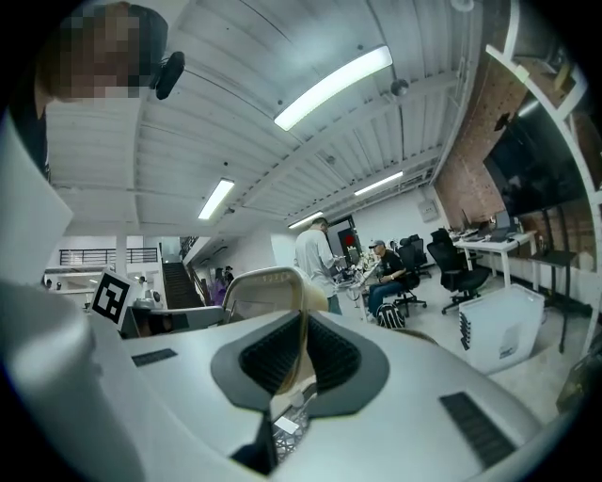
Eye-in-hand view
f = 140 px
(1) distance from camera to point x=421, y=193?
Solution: 3.48 m
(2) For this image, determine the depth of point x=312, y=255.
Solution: 1.48 m
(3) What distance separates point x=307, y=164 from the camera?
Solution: 2.37 m
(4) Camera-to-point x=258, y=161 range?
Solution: 1.99 m
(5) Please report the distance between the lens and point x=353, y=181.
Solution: 3.32 m
